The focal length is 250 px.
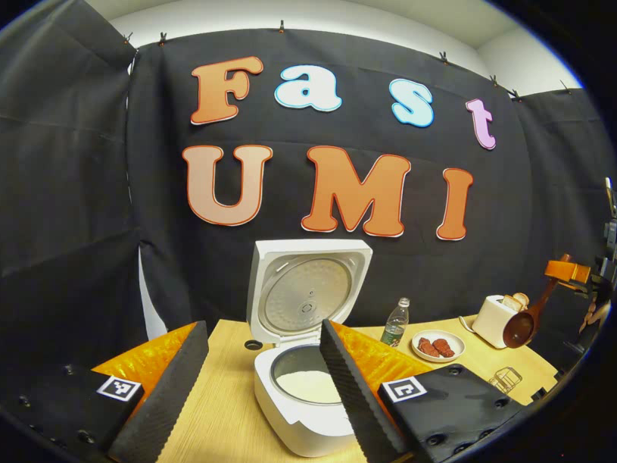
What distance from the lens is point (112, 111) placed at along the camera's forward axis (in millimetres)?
568

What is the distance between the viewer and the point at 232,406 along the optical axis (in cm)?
38.4

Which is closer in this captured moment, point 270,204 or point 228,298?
point 270,204

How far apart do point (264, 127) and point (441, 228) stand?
0.766 metres

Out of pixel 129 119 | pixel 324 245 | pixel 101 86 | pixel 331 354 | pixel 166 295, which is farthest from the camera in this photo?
pixel 166 295

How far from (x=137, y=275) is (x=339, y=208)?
0.838 m

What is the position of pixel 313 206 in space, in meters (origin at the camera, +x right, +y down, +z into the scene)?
(0.016, -0.093, 0.793)

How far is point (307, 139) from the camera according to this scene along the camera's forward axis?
75.5 centimetres

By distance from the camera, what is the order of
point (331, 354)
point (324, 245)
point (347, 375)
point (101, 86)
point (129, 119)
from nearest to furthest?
point (347, 375)
point (331, 354)
point (324, 245)
point (101, 86)
point (129, 119)

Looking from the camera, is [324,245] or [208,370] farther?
[208,370]

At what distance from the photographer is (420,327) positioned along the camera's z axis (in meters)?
0.850

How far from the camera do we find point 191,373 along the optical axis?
10.1 centimetres

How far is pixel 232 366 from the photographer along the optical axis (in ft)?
1.787

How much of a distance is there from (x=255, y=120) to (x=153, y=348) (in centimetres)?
82.2

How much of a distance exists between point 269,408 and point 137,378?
380 mm

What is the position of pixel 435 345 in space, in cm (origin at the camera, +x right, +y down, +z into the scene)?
(46.6, 43.8, 67.3)

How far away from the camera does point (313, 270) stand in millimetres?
437

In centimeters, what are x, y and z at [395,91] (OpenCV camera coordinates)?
(36.3, -58.6, 73.4)

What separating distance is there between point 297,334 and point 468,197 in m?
0.841

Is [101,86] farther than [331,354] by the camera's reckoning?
Yes

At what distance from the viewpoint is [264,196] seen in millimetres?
788

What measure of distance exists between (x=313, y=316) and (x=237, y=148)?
639 mm

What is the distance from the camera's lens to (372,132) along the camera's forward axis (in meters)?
0.759
